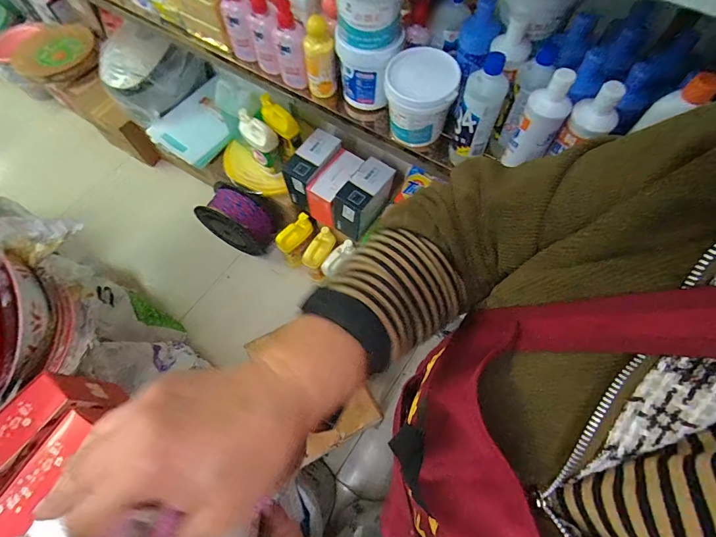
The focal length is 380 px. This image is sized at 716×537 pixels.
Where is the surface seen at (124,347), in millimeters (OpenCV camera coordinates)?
(-648, 218, 1054)

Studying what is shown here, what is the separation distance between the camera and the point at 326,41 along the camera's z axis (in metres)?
0.713

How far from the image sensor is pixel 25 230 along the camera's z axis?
0.808 meters

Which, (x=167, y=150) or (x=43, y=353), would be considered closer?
(x=43, y=353)

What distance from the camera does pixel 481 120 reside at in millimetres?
609

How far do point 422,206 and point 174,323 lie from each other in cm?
129.4

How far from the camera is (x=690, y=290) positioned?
165 mm

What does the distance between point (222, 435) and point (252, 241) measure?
3.988 ft

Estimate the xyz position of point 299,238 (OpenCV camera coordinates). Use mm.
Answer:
(-206, -106, 1342)

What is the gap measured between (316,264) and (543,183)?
1.081m

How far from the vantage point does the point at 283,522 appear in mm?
318

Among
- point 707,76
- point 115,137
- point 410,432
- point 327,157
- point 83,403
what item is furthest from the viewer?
point 115,137

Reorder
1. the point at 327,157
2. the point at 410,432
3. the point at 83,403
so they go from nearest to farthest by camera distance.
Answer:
1. the point at 410,432
2. the point at 83,403
3. the point at 327,157

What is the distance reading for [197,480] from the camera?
0.185m

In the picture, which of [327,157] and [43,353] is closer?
[43,353]

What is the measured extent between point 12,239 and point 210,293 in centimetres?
74.2

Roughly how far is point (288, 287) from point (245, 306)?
0.616 ft

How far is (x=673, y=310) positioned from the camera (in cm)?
17.1

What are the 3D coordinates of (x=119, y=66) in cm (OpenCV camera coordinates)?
(-84.6, -71.7, 134.7)

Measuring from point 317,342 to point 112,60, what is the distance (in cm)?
159.2

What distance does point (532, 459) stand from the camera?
0.208 metres

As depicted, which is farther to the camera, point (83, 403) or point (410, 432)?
point (83, 403)

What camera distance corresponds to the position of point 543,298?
0.232 metres
